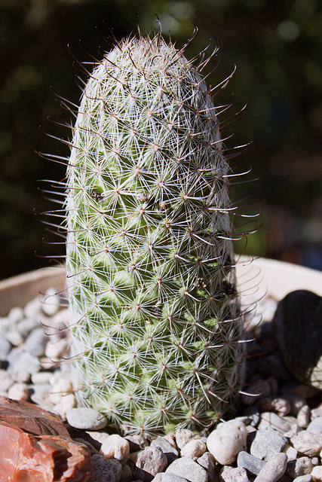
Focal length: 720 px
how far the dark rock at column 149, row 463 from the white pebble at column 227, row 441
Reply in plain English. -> I'd say 0.024 meters.
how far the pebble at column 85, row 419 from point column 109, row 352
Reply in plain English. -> I'd say 0.023 meters.
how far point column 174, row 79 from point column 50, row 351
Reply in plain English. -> I'd say 0.121 meters.
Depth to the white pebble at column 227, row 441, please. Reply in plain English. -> 0.218 meters from the camera.
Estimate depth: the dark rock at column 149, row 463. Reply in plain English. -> Roughly 0.214 meters.
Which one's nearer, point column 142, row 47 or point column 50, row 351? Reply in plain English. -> Point column 142, row 47.
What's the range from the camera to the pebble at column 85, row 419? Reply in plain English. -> Looks like 0.228 meters.
